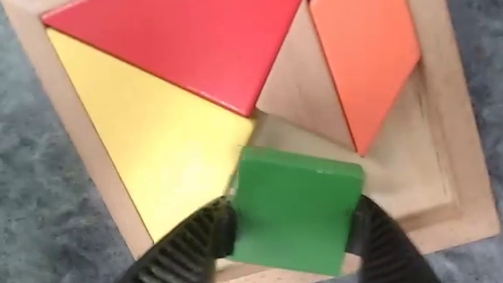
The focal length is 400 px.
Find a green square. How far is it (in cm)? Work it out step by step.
Location: (294, 201)
Opposite edges: (232, 201), (350, 221)
Apparent size = √((350 - 232)² + (221 - 201)²) = 120 px
True size ≈ 3.4 cm
Depth = focal length · true size / apparent size = 400 · 3.4 / 120 = 11.3 cm
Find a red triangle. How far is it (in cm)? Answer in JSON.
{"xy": [201, 19], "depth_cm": 11.7}
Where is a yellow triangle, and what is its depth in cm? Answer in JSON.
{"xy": [173, 144], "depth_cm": 13.1}
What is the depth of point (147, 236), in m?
0.143
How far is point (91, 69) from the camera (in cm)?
12.6
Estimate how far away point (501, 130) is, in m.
0.125
